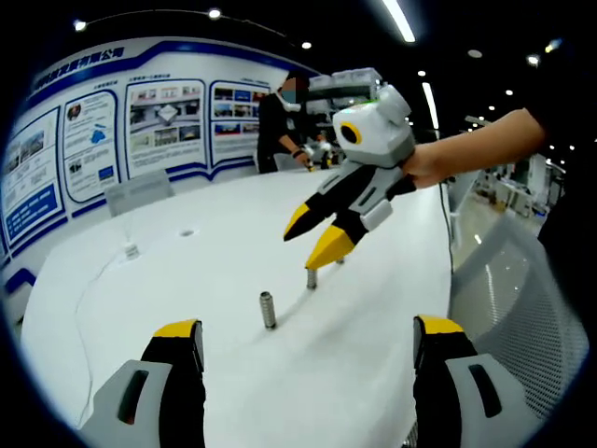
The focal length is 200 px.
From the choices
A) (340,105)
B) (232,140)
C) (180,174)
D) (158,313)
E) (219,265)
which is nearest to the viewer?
(158,313)

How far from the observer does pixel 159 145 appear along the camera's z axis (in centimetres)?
151.6

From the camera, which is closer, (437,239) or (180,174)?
(437,239)

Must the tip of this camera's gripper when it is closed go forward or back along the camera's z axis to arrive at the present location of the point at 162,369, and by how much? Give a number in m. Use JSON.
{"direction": "back", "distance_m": 0.068}

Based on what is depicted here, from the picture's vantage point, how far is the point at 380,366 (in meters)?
0.17

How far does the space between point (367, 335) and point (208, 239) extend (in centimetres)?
41.4

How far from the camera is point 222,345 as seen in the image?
0.649ft

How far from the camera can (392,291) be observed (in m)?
0.29

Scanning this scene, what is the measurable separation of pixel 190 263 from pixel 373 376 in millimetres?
375

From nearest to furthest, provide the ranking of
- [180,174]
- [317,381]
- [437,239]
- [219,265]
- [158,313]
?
[317,381] < [158,313] < [219,265] < [437,239] < [180,174]

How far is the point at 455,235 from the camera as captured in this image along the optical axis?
31.25 inches

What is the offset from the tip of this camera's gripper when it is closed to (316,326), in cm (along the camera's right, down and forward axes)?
(1.3, 6.8, 11.8)

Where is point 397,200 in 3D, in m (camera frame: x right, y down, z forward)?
(0.396, -0.120, 0.765)

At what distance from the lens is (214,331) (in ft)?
0.71

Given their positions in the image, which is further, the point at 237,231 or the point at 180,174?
the point at 180,174

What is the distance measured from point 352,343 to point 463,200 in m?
1.03

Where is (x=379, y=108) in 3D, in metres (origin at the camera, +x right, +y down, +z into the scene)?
(0.072, -0.115, 0.154)

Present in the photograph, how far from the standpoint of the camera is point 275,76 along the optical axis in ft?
7.56

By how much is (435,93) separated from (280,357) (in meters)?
5.20

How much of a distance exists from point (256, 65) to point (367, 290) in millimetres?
3016

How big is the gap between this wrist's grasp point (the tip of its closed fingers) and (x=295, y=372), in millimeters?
113

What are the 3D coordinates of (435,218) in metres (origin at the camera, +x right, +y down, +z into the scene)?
(0.453, -0.034, 0.576)

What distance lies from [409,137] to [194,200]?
2.883ft

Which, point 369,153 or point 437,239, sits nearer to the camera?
point 369,153

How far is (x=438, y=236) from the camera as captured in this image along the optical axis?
45.6 cm

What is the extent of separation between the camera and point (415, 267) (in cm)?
34.1

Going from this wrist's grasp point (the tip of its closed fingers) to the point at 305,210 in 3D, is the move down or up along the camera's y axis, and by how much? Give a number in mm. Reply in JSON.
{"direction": "up", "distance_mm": 79}
